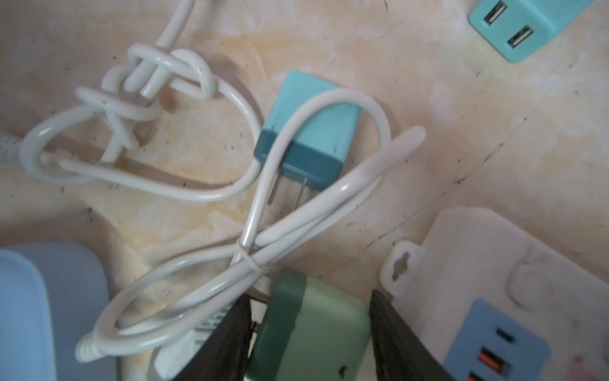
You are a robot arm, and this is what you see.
the way the white power strip seen at [476, 258] has to move sideways to be horizontally centred in the shot: left.
The answer for where the teal plug seen at [519, 25] is vertically in the image relative to the white power strip seen at [476, 258] is up.
To avoid the teal plug seen at [519, 25], the gripper should sidestep left.
